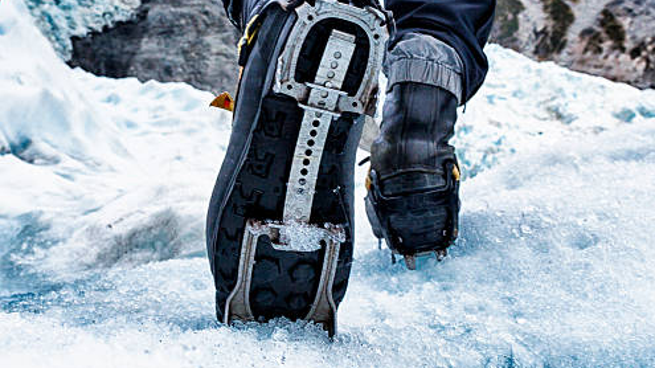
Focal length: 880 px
At full length, the metal crampon frame at column 312, row 146 measures close to 0.26 m.
Taking depth into account, the hiking boot at column 294, row 133 and the metal crampon frame at column 312, row 146 are 0.02 m apart.
The hiking boot at column 294, row 133 appears at a camera distance of 0.70 m.
The metal crampon frame at column 312, row 146 sits 0.71 m from the camera.
